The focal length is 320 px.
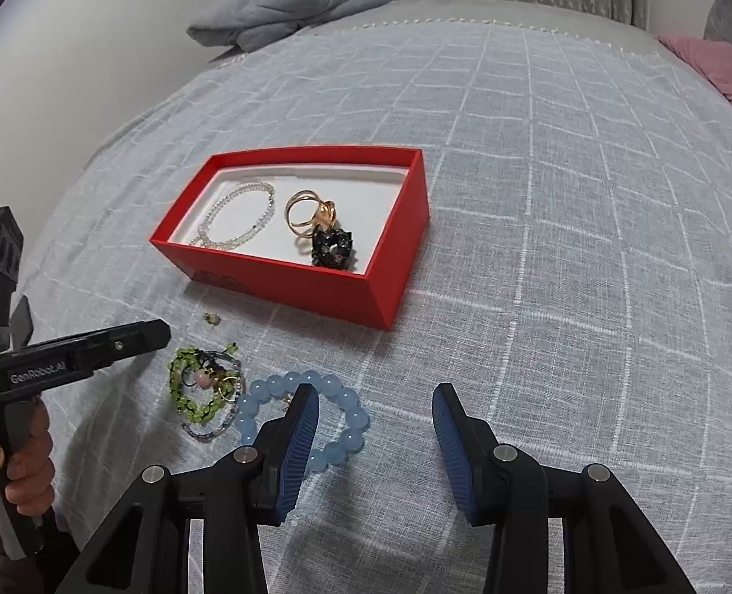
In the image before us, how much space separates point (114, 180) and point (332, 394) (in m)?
0.622

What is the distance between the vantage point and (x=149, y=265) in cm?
27.8

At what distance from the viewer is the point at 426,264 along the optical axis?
7.97 inches

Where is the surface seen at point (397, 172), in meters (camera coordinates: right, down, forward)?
(0.019, -0.078, 0.190)

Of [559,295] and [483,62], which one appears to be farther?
[483,62]

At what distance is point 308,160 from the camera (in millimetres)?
213

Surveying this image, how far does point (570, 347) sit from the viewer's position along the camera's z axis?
152 mm

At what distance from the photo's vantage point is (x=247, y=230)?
20.2cm

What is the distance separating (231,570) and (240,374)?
16.1 centimetres

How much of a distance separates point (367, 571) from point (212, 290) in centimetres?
22.1

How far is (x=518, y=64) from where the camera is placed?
0.351 meters

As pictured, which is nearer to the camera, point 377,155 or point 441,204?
point 377,155

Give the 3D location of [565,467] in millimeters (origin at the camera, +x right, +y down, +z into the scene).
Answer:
(98, 84, 121)

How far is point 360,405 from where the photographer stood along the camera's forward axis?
0.548ft

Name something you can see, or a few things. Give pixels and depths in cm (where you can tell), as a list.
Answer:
- clear bead bracelet [239, 215]
- green bead bracelet [191, 386]
- small gold earring [210, 318]: 22.1 cm
- grey checked bedcover [571, 217]: 19.4 cm
- folded grey blanket [286, 3]
- black ornament [334, 246]: 16.6 cm

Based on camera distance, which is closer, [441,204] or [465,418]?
[465,418]

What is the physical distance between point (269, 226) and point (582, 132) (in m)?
0.310

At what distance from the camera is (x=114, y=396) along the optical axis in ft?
0.675
